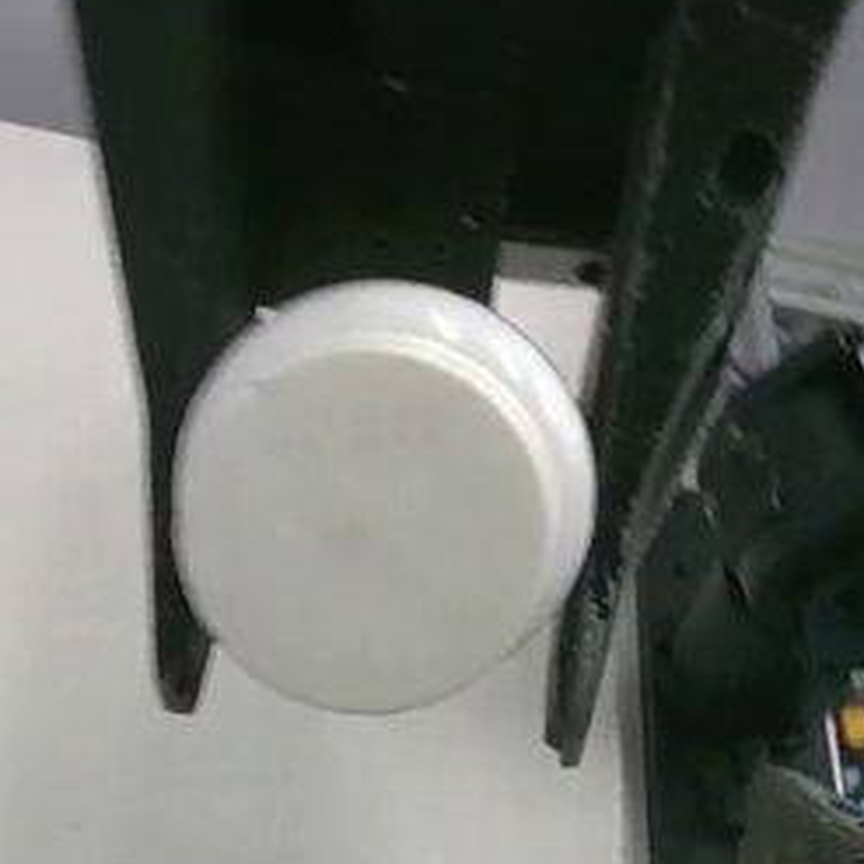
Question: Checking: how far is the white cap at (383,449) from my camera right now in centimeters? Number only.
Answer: 13.7

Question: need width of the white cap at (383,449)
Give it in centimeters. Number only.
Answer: 4.3

